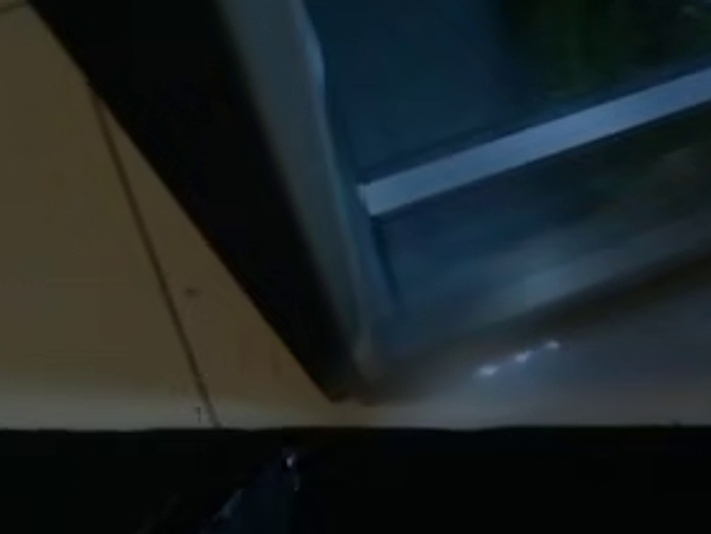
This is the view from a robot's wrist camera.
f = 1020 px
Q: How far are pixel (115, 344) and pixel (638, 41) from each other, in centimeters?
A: 37.0 centimeters
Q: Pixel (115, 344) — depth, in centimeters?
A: 66.8 centimeters
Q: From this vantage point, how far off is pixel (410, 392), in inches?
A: 25.7 inches
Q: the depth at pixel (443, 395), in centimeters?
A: 65.2 centimeters
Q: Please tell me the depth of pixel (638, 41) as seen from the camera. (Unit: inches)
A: 21.4 inches
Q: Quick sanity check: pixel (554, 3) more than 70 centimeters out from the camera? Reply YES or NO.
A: NO
